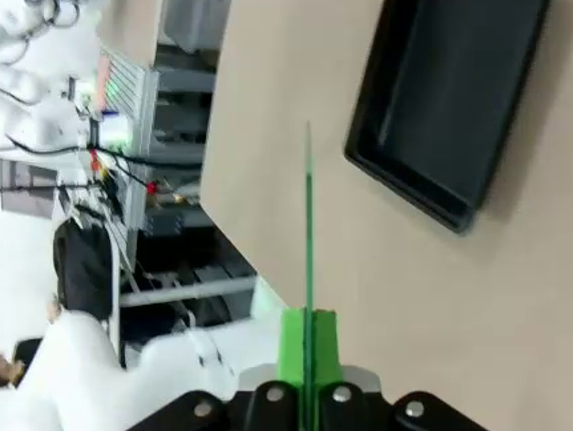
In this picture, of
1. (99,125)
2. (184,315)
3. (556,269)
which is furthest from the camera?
(184,315)

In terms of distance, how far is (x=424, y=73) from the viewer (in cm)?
35.1

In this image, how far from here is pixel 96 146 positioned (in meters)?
1.568

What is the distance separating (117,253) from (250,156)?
4.138 ft

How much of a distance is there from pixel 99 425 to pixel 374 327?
1.224 ft

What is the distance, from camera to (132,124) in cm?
159.7

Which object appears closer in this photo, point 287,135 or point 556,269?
point 556,269

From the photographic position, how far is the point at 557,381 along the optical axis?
266mm

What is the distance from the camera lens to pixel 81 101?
7.188 ft

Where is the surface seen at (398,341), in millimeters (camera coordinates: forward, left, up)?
(394, -96, -109)

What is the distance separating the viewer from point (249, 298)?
7.333 ft

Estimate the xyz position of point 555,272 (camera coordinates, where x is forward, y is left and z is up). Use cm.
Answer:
(27.0, -17.1, -3.7)

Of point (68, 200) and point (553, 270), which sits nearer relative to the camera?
point (553, 270)

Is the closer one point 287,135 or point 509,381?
point 509,381

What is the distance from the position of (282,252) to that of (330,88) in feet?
0.640

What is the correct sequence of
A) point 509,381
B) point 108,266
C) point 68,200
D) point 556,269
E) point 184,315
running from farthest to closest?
point 68,200
point 184,315
point 108,266
point 509,381
point 556,269

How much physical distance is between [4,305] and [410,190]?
3.412m

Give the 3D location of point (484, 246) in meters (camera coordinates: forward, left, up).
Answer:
(0.317, -0.140, -0.022)

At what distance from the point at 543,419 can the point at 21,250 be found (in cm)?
325.1

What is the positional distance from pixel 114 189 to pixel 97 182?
0.253 m

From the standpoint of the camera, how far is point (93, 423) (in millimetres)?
531

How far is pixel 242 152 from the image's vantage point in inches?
24.25

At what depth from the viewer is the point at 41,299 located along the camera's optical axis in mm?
3081
